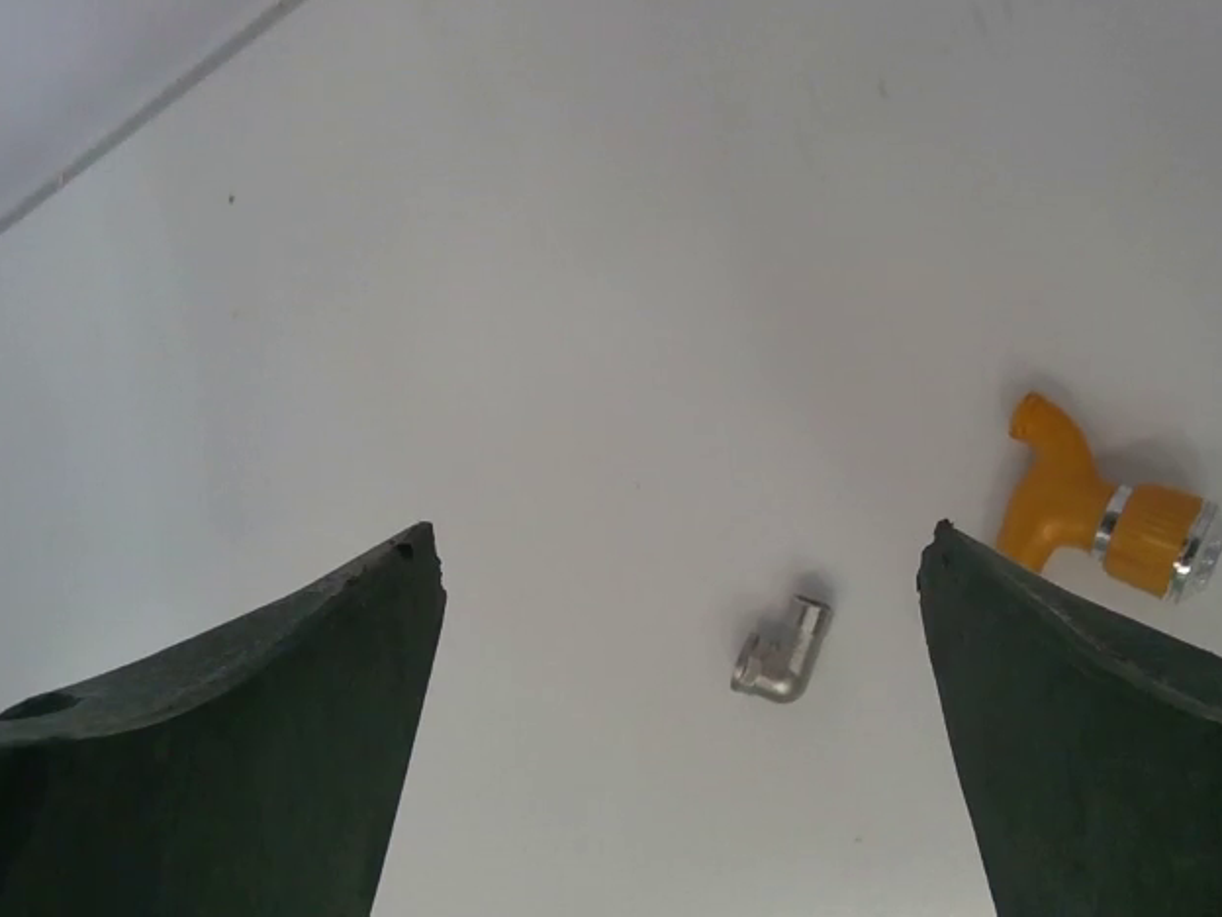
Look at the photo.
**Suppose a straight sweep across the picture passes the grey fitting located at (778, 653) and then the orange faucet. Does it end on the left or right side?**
right

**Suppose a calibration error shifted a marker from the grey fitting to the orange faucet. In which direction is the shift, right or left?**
right

